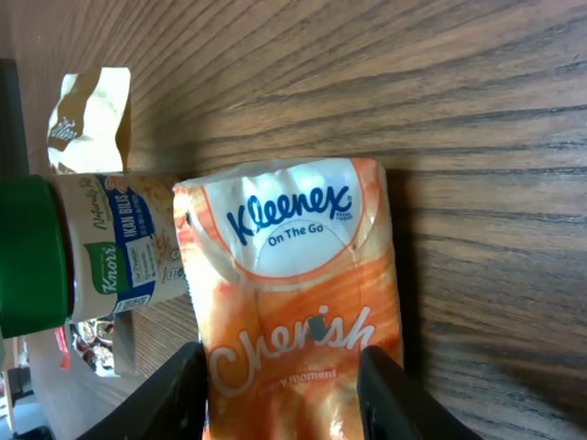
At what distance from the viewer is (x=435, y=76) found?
0.098m

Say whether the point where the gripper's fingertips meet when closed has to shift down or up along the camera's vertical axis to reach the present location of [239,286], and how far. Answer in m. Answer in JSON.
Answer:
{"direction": "up", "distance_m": 0.020}

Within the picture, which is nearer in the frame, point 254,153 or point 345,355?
point 345,355

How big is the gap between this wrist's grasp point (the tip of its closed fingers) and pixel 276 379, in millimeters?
5

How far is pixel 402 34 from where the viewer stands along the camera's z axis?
10.3cm

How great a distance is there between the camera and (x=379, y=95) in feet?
0.362

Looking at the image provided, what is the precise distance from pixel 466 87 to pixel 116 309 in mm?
160

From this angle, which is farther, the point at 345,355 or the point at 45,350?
the point at 45,350

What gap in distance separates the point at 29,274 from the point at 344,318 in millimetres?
117

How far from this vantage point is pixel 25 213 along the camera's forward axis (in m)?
0.142

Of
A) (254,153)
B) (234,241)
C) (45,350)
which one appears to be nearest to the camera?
(234,241)

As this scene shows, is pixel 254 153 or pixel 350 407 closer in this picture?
pixel 350 407

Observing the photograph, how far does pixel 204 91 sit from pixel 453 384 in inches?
5.89

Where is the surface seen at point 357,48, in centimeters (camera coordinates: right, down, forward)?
(1.8, -4.9, 11.4)

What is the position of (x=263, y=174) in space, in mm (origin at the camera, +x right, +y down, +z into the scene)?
(-7, -10, 90)

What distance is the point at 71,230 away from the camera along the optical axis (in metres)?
0.149

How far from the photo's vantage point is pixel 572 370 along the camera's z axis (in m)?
0.083

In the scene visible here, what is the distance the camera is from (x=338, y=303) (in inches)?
3.65

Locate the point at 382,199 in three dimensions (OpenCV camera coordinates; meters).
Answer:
(0.021, -0.005, 0.095)

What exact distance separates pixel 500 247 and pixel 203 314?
0.227 feet

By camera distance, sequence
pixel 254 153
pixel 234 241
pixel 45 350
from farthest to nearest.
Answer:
pixel 45 350
pixel 254 153
pixel 234 241

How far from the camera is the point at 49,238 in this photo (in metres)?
0.144

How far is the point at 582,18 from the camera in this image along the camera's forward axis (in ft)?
0.247

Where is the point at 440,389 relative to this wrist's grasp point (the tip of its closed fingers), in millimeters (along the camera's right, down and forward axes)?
(41, 11, 11)

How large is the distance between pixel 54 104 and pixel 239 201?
40.2cm

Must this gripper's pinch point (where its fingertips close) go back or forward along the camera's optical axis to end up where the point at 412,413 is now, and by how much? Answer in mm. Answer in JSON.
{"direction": "back", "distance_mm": 33}

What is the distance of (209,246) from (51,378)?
677 millimetres
